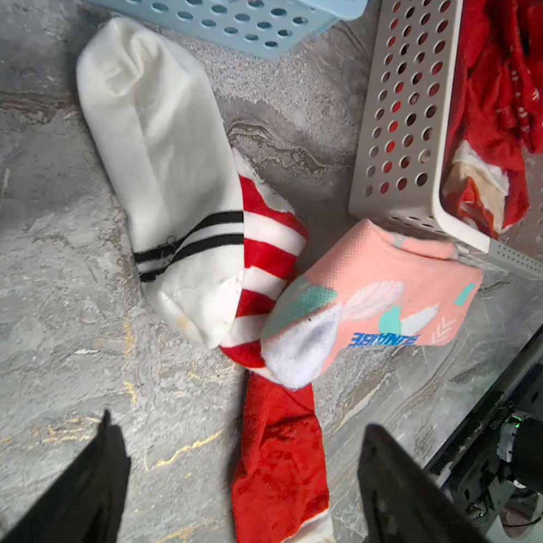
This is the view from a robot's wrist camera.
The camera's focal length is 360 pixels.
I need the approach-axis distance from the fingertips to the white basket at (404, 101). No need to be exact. approx. 21 centimeters
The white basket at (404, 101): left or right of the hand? right
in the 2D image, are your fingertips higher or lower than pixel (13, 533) higher
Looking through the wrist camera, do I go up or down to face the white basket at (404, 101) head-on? up
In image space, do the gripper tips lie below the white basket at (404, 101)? yes
